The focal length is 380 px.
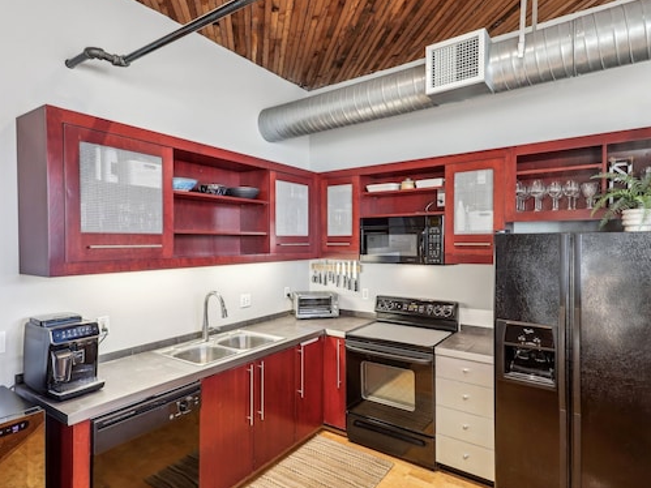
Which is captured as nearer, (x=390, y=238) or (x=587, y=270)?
(x=587, y=270)

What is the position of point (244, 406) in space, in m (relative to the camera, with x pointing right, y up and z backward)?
(-0.54, -1.08, -2.50)

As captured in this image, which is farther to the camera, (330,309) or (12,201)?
(330,309)

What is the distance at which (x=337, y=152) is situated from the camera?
3.86 m

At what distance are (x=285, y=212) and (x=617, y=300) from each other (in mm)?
2343

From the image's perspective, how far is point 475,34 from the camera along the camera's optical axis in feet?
7.12

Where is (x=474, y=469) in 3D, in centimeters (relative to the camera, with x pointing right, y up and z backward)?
(101, -153, -259)

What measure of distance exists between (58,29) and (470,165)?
2.78m

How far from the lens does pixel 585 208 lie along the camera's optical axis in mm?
2616

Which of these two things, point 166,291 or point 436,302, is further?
point 436,302

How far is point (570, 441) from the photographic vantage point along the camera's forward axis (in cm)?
217

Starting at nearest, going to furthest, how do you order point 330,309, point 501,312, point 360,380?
point 501,312, point 360,380, point 330,309

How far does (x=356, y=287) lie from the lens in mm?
3710

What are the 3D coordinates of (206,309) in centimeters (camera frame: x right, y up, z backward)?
(-90, -50, -284)

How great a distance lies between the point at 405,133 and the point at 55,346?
3.04m

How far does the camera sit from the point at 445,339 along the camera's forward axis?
2884 mm

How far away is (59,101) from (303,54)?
1.84 m

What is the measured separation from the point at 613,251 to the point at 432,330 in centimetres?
143

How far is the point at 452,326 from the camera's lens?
10.3ft

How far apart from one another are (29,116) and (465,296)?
3.16 meters

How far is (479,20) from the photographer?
2.61m

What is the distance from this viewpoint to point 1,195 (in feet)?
6.32

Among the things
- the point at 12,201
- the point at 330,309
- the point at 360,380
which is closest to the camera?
the point at 12,201
